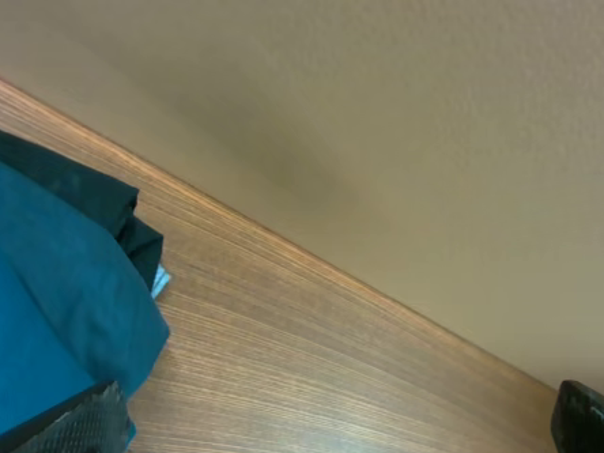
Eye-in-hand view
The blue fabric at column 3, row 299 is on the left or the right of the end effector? left
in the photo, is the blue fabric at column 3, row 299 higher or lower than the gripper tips higher
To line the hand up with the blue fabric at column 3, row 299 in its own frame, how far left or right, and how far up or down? left by 145 mm, down by 31 mm
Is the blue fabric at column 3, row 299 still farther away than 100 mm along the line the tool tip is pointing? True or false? false
